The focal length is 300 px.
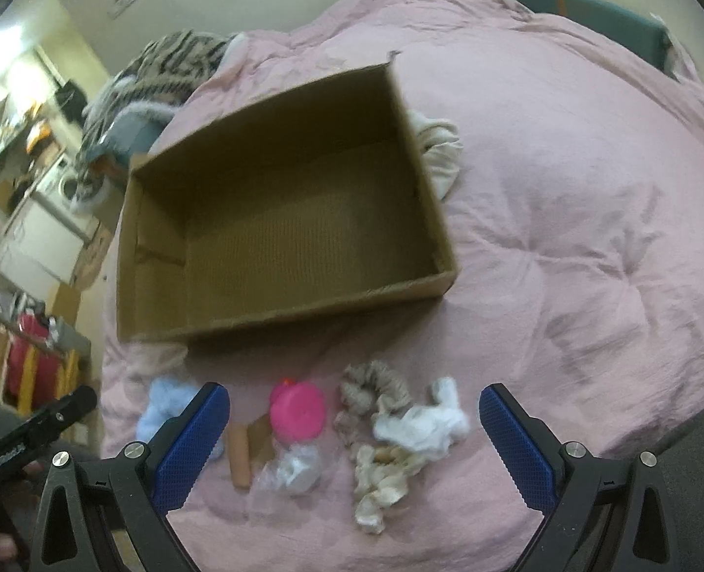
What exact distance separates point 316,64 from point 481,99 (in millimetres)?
656

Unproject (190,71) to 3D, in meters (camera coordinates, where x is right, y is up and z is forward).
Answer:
(-0.468, 0.629, 0.621)

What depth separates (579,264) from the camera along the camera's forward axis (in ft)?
0.687

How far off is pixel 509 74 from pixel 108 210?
3.659 feet

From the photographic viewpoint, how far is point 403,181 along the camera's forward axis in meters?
0.281

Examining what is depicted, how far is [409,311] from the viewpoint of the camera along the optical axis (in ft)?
0.806

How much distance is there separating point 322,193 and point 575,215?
0.262m

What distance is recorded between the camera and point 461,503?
0.460 ft

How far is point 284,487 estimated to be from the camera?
6.20 inches

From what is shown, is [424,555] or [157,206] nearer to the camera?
[424,555]

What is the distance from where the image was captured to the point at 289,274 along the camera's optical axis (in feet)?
0.945

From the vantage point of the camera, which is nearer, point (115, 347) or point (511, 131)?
point (511, 131)

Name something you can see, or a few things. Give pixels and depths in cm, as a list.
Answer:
- pink quilt [580,234]: 22.6 cm

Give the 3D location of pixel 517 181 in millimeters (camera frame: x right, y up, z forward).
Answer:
(180, 117, 282)

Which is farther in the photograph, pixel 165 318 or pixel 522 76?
pixel 522 76

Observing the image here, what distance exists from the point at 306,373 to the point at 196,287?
175 millimetres

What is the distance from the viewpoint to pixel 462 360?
0.659 feet

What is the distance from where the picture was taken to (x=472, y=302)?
8.95 inches
